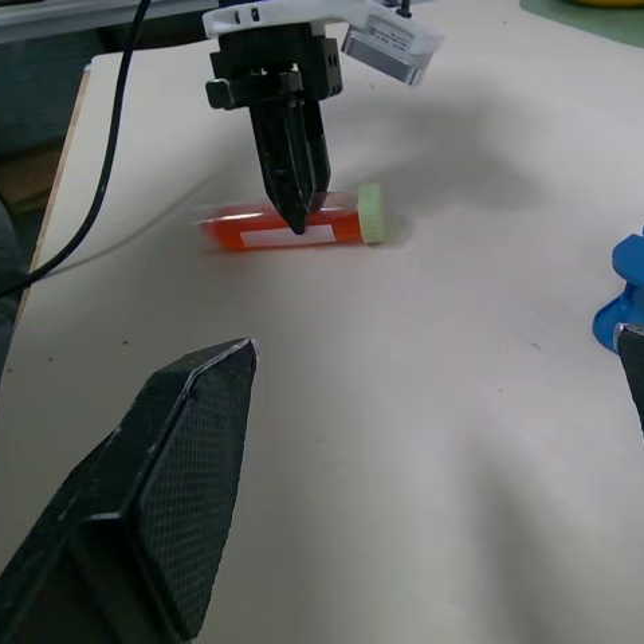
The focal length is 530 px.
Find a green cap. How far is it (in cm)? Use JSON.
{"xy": [370, 204], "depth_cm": 29.9}
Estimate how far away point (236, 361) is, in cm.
9.0
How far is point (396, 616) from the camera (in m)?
0.164
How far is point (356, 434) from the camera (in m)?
0.219
